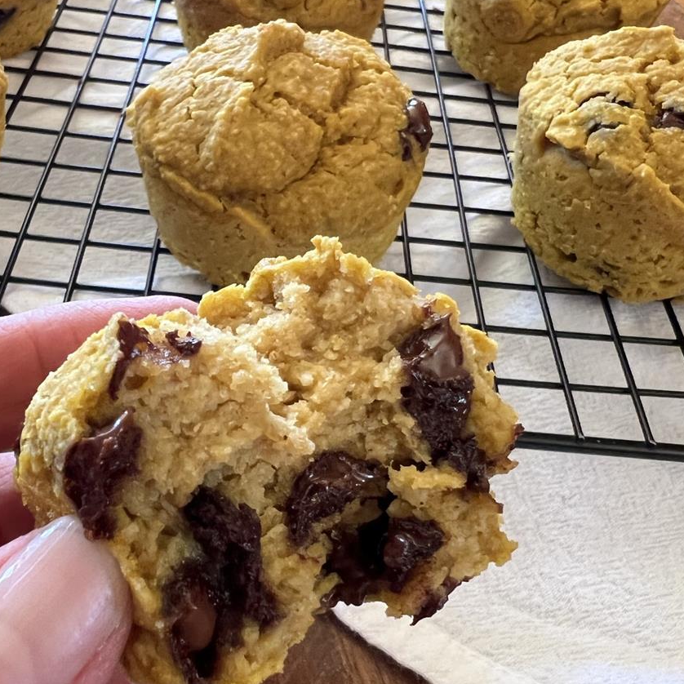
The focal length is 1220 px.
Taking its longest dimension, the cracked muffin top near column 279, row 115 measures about 5.3cm.
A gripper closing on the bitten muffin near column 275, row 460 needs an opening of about 5.2cm.
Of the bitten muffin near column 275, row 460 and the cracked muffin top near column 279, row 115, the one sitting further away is the cracked muffin top.
